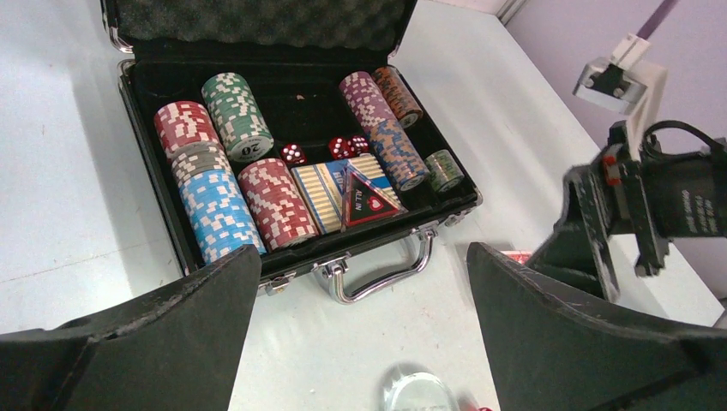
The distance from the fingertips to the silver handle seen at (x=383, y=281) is 18.3 centimeters.
